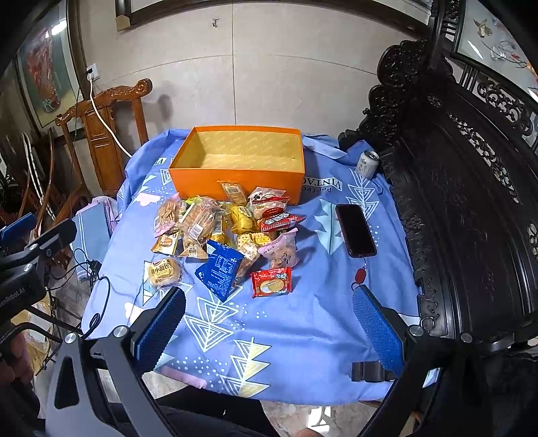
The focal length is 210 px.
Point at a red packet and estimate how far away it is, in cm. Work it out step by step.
Position in the image: (271, 282)
Edge pixels: (252, 284), (291, 280)
Apparent size = √((291 − 252)² + (284 − 280)²) = 39 px
Physical size ≈ 7.5 cm
Depth = focal length × physical size ÷ apparent size = 210 × 7.5 ÷ 39 = 40.4 cm
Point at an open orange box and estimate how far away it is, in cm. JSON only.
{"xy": [236, 178], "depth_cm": 47.4}
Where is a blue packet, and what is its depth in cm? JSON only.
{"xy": [219, 269], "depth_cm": 39.0}
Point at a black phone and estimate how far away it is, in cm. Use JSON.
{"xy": [355, 229], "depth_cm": 50.8}
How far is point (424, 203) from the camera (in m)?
0.427
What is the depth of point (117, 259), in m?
0.433
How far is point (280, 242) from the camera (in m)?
0.386
